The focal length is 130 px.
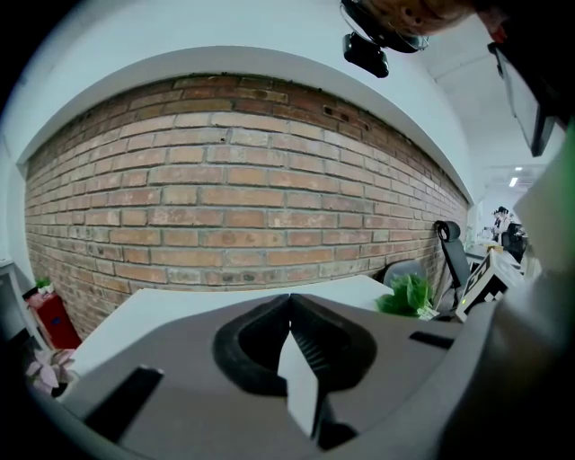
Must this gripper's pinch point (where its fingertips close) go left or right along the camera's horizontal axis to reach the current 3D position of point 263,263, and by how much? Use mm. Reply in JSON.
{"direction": "left", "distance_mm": 81}

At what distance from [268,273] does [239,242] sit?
0.126 metres

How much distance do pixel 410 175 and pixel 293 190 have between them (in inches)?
26.19

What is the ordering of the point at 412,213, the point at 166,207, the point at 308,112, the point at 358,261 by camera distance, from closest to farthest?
the point at 166,207 → the point at 308,112 → the point at 358,261 → the point at 412,213

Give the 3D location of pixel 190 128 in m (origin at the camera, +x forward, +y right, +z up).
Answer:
(0.282, -0.282, 0.290)

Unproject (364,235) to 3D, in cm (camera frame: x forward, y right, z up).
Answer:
(47.8, 28.8, -2.5)

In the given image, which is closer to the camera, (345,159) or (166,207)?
(166,207)

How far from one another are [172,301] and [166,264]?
4.27 inches

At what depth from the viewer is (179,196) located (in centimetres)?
30.0

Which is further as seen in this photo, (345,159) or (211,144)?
(345,159)

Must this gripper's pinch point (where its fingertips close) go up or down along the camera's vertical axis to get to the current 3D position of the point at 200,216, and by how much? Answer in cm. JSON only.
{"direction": "up", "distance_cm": 8.6}

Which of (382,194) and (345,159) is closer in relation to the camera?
(345,159)

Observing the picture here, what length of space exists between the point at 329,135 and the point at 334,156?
8.0 cm

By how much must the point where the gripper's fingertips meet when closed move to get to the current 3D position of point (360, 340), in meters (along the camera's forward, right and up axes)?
(-0.063, 0.024, 0.004)

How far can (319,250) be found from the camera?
429 mm

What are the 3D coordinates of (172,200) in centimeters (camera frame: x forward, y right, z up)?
(29.7, -31.2, 7.7)

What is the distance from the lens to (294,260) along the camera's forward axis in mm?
408

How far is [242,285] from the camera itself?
0.372 metres

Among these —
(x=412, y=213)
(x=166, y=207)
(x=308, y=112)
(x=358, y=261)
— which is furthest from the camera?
(x=412, y=213)

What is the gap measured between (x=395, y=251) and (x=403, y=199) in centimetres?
25.8

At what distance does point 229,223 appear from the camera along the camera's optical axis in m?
0.346

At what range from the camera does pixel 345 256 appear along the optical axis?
1.515 feet

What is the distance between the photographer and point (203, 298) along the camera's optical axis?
30.3 cm

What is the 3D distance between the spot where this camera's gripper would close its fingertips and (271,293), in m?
0.296

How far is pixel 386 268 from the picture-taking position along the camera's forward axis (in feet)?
1.615

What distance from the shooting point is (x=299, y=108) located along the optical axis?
359 millimetres

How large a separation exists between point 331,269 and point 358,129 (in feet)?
1.783
